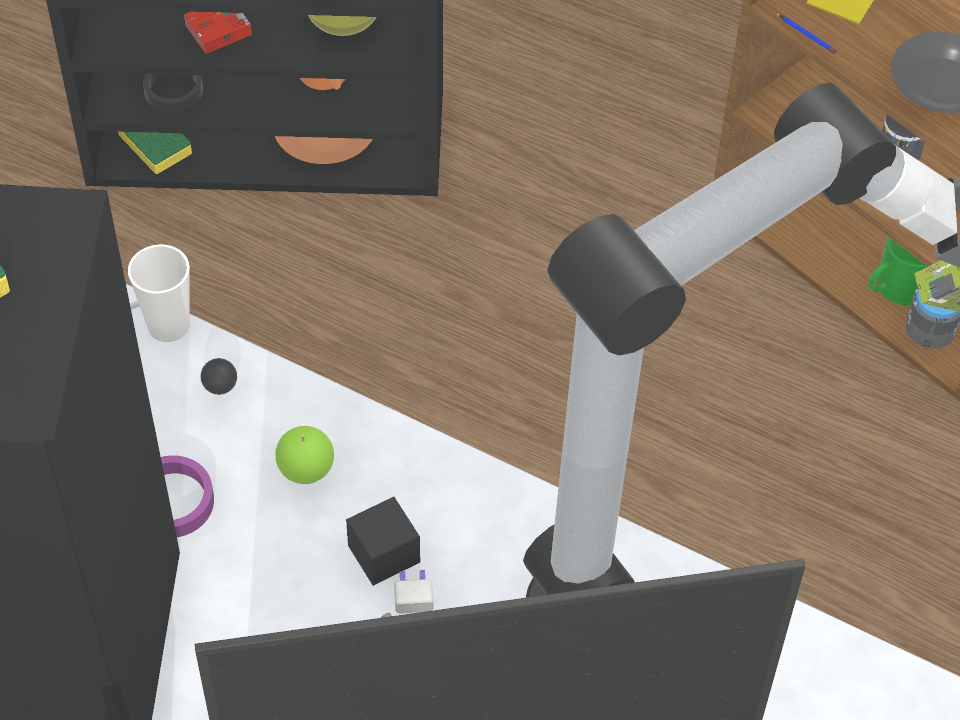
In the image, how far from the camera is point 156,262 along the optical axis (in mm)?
2545

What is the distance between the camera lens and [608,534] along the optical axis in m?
2.194

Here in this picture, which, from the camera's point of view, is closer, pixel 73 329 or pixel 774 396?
pixel 73 329

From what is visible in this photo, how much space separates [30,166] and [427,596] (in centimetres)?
155.6

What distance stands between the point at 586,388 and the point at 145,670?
1.965 ft

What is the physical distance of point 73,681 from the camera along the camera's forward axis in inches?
82.86

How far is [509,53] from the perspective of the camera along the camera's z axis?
149.21 inches

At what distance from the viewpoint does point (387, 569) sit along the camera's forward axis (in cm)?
238.9

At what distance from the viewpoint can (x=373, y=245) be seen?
11.628ft

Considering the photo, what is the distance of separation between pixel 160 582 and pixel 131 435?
0.274 meters

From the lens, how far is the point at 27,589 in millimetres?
1954

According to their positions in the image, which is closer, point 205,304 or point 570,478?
point 570,478

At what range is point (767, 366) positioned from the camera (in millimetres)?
3418

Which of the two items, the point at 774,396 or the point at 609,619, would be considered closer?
the point at 609,619

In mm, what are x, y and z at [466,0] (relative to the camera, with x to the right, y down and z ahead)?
(-24, -641, 3861)

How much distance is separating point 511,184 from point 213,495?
1299 millimetres

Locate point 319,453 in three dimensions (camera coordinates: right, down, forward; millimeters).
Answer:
(-181, 105, 2435)

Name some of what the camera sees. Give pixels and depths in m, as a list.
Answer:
- cup (162, 290): 2.583 m
- box (383, 540): 2.366 m
